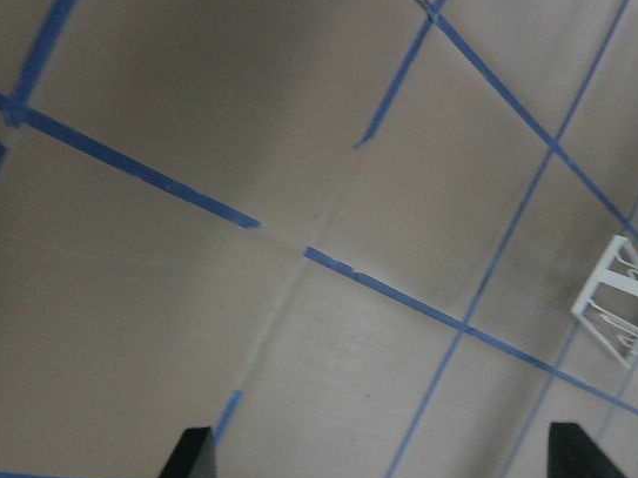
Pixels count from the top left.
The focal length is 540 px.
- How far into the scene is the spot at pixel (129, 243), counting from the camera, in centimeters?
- It's about 39.5 centimeters away.
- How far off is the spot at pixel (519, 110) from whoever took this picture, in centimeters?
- It's about 57.7 centimeters away.
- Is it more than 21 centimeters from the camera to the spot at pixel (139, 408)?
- Yes
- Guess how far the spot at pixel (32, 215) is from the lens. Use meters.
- 0.356 meters.
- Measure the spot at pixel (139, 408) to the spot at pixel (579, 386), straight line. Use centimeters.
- 68.7 centimeters or so.
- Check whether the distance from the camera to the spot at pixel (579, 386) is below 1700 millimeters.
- Yes
